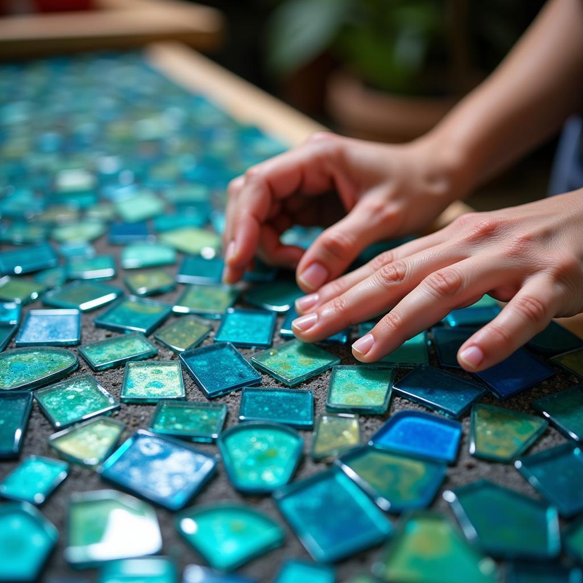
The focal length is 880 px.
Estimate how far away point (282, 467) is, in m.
0.330
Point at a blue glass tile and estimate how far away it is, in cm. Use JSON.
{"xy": [419, 435], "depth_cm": 34.4}
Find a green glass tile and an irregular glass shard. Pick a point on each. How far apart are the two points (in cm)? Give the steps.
Green glass tile: at (506, 521), depth ≈ 30.4 cm
Irregular glass shard: at (332, 515), depth ≈ 30.8 cm
Gap in the image plane ≈ 6.0 cm
Depth gap = 30.8 - 30.4 = 0.4 cm
Straight-line distance = √(gap in the image plane² + depth gap²) = √(6.0² + 0.4²) = 6.0 cm
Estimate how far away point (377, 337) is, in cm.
38.4
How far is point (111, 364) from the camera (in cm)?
39.1
